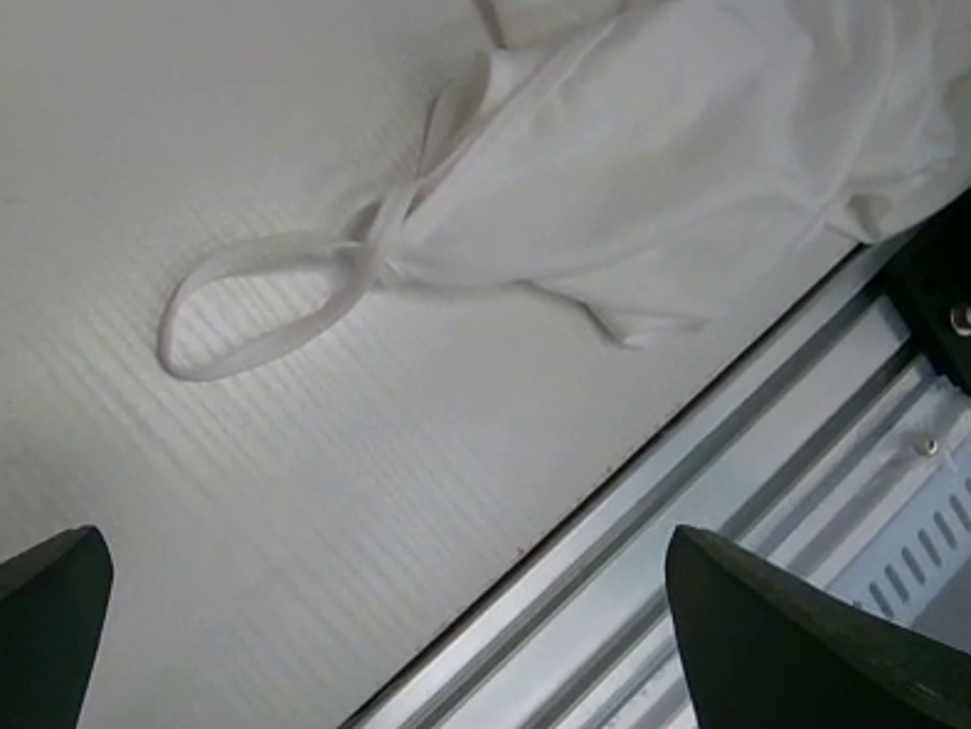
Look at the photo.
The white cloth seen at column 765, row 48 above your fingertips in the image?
yes
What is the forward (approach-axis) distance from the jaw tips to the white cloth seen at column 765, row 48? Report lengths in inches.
9.1 inches
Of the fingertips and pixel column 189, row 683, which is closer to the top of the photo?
the fingertips
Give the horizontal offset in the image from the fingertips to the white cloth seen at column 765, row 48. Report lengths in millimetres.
128 millimetres to the right
